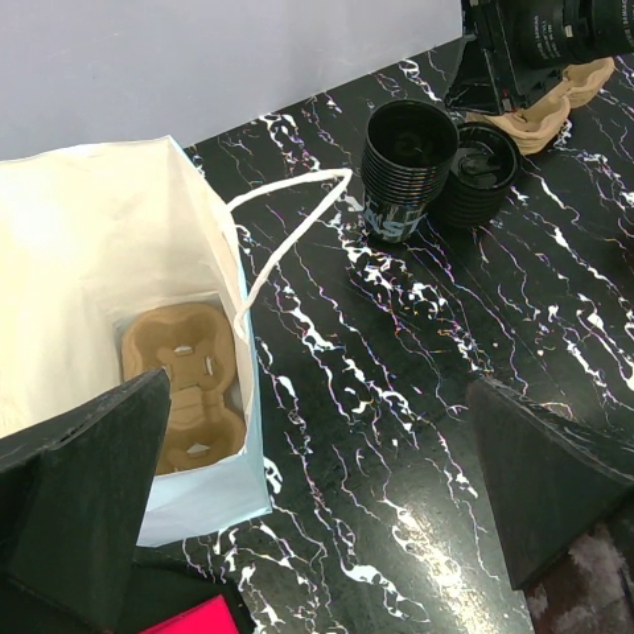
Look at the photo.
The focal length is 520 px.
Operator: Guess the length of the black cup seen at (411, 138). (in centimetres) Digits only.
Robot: 15.5
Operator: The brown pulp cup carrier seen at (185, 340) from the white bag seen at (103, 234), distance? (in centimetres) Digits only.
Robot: 17.0
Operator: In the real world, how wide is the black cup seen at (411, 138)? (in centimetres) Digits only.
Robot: 8.4
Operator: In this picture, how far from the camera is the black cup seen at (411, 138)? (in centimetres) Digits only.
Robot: 52.9
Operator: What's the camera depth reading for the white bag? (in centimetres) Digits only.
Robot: 38.2
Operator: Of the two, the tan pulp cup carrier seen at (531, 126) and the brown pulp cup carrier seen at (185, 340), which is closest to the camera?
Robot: brown pulp cup carrier
